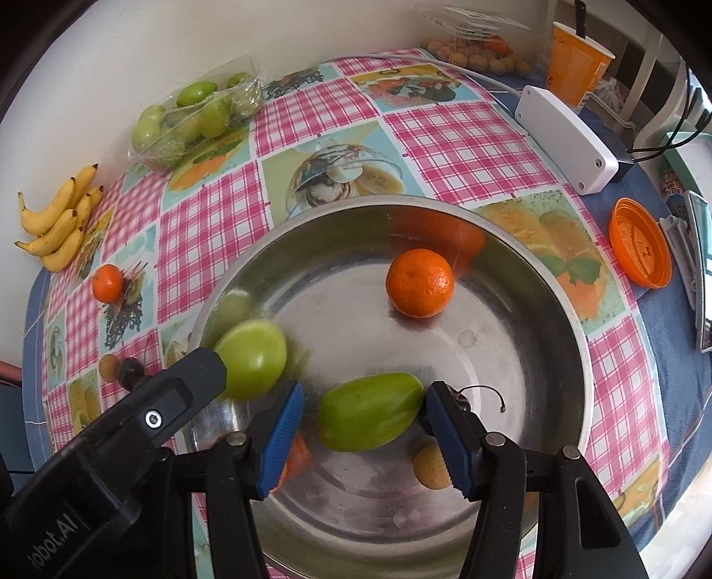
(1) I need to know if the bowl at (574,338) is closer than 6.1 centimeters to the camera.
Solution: No.
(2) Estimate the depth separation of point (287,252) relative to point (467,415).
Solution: Roughly 6.6 centimeters.
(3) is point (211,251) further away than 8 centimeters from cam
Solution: Yes.
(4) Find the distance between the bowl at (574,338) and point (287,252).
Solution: Roughly 17.2 centimeters.
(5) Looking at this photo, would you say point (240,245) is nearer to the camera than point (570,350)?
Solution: No.
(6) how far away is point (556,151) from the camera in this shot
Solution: Roughly 16.9 centimeters.
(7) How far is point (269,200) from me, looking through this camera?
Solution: Roughly 20.1 centimeters.
